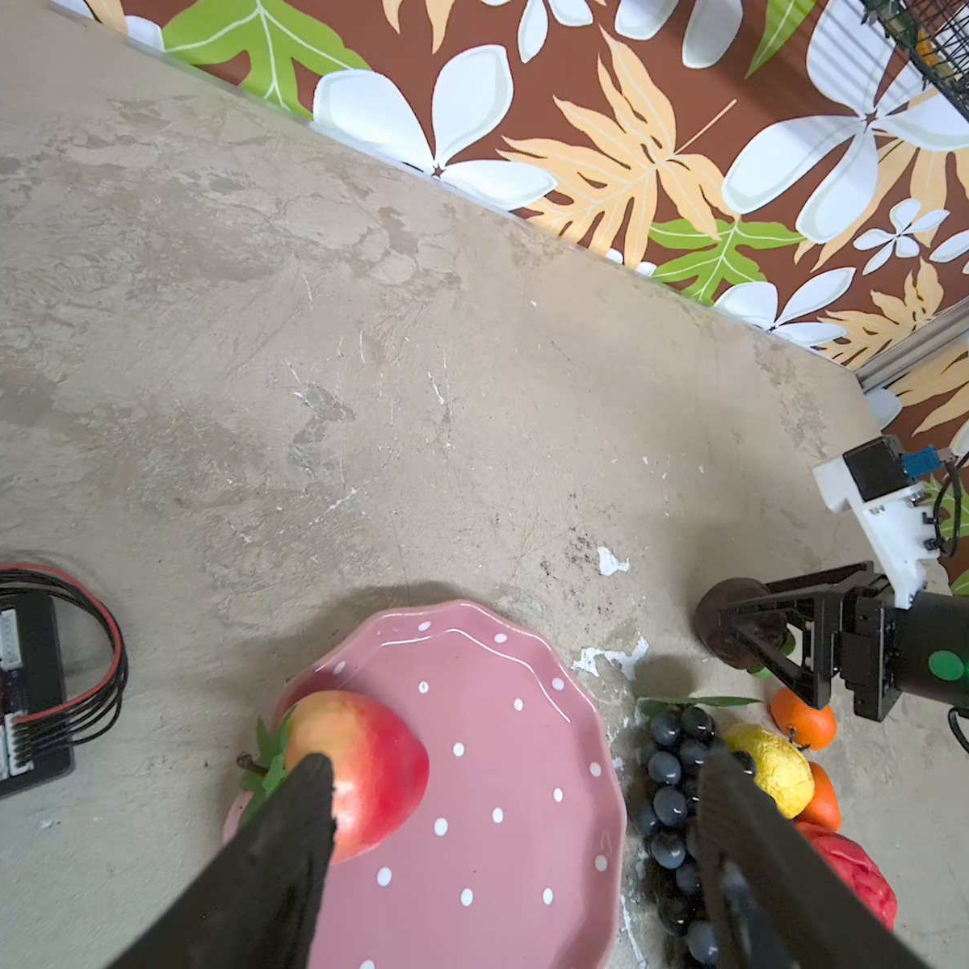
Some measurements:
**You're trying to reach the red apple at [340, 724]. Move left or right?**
left

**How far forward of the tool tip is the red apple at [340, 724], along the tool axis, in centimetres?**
about 9cm

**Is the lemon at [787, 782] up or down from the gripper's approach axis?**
down

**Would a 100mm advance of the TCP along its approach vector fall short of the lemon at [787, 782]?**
yes

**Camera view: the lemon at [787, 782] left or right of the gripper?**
right

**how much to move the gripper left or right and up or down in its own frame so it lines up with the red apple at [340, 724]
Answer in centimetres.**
left by 7cm, then down by 9cm

